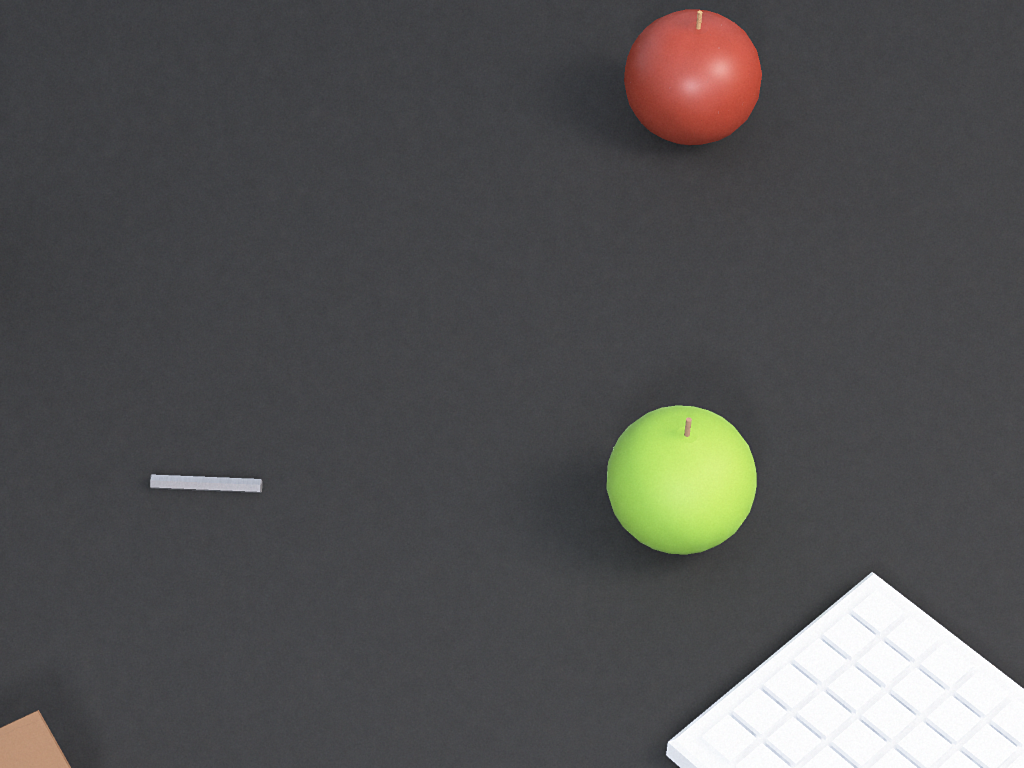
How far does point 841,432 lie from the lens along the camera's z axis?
1.039m

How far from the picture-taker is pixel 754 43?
4.036ft

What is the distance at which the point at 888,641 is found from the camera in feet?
3.085

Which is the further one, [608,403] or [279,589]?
[608,403]

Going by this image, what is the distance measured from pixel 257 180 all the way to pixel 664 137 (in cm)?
21.4

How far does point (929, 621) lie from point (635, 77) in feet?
1.130

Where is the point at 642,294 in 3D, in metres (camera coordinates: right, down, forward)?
(0.065, -0.045, 1.097)

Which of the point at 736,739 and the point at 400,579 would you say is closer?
the point at 736,739

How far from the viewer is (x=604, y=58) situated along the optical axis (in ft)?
3.997

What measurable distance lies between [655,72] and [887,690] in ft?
1.194

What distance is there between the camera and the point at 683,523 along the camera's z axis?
950 mm

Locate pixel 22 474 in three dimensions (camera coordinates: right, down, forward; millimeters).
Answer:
(-225, 42, 1010)

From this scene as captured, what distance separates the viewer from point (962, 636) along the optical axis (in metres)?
0.961

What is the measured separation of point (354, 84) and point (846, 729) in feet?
1.569

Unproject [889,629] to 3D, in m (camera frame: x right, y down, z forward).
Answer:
(0.162, 0.106, 0.946)

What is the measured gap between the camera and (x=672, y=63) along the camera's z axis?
112.5 cm

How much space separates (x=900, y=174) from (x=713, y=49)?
0.124 meters

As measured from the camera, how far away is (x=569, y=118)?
118.4 cm

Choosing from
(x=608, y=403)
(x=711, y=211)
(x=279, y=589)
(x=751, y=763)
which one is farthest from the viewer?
(x=711, y=211)

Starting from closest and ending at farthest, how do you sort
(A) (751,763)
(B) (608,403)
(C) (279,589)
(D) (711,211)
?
(A) (751,763)
(C) (279,589)
(B) (608,403)
(D) (711,211)

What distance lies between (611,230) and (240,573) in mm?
281

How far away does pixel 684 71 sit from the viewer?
1.123 meters

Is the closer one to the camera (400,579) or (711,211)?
(400,579)
